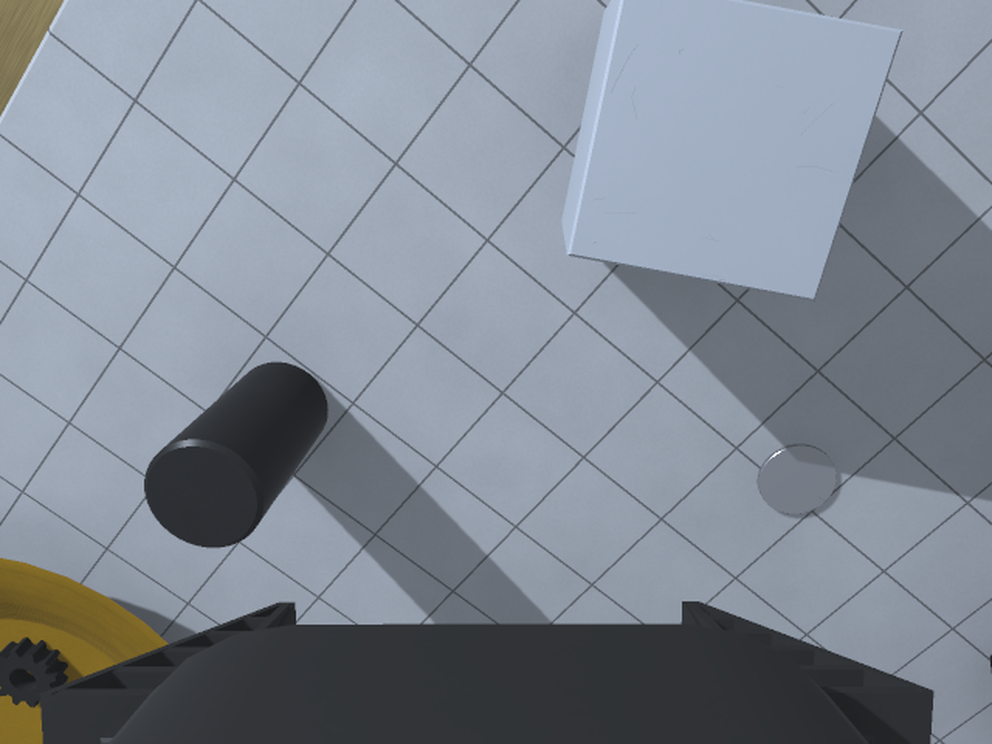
**Question:** What lateral offset do the fingertips have to make up to be aligned with the cylinder? [centimetres]
**Answer:** 6.4 cm left

**Question:** need to line up on the gear, how much each way
[centimetres]
**Answer:** 16.9 cm left, 7.2 cm down

**Question:** To center the coin on the gripper's axis, what sideways and vertical motion is required? [centimetres]
**Answer:** 10.2 cm right, 0.6 cm up

**Question:** Tell me the horizontal and vertical moves to align the end effector with the block. [centimetres]
**Answer:** 5.1 cm right, 10.0 cm up

**Question:** sideways move needed to align with the point at (x=93, y=148)? [centimetres]
**Answer:** 12.0 cm left

